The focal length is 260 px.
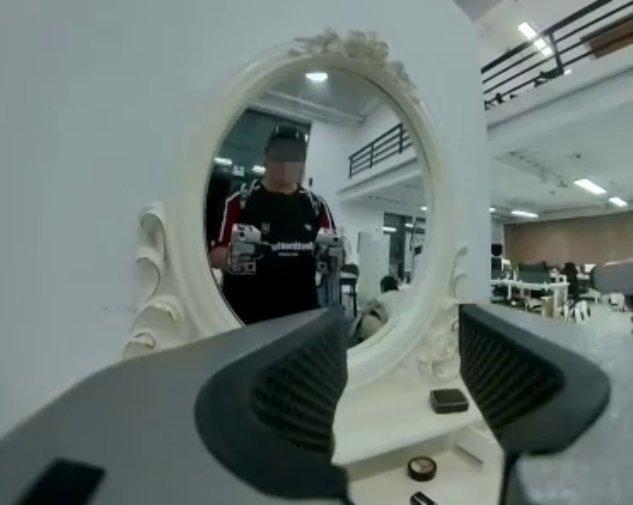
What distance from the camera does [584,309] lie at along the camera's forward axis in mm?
3163

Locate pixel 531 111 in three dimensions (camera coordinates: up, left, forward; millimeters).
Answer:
(1371, -2156, 1742)

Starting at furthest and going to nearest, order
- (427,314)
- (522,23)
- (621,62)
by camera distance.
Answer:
(522,23)
(621,62)
(427,314)

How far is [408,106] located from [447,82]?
0.220m

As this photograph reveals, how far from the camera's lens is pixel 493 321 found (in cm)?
7.1

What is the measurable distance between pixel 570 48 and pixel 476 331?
11.210 ft

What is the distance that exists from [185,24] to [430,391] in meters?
0.836

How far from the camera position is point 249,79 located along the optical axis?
380mm

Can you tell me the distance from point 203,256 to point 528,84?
3.423m

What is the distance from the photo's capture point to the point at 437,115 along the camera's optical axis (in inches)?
20.65

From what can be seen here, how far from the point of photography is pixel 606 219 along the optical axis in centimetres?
315.6

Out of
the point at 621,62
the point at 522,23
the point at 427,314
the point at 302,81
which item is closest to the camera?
the point at 302,81

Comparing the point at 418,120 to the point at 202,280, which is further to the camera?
the point at 418,120

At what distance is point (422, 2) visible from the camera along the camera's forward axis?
50.0 centimetres

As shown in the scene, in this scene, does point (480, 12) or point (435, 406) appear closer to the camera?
point (435, 406)

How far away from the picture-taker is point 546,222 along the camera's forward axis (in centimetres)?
406.3

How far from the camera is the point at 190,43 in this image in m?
0.354

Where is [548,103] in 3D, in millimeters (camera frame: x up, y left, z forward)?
(1372, -2207, 1531)

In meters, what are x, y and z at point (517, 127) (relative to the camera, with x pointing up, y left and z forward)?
(1.274, -2.112, 1.951)

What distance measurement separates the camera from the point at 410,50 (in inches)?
19.15

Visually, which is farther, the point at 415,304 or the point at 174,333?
the point at 415,304

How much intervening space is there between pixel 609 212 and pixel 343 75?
251.98 inches

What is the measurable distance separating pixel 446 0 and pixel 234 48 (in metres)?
0.803
